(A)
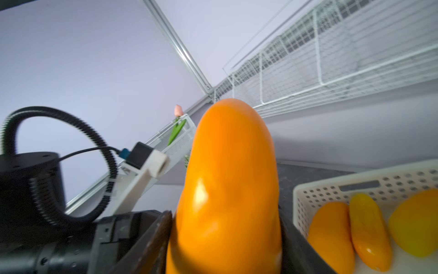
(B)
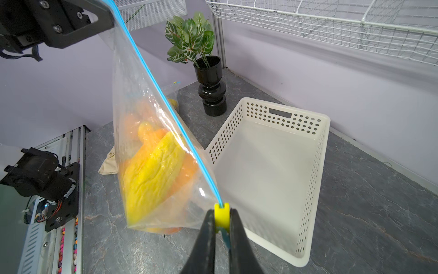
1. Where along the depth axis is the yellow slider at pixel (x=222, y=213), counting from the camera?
roughly 9 cm
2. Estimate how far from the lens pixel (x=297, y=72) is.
roughly 52 cm
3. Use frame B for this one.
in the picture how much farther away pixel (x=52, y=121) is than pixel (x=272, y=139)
roughly 13 cm
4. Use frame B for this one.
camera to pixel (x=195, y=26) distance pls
roughly 40 cm
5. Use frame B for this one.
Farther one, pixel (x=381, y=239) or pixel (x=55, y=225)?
pixel (x=55, y=225)
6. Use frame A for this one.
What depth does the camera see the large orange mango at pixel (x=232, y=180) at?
roughly 7 cm
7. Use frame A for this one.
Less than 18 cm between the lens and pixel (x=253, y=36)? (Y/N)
N
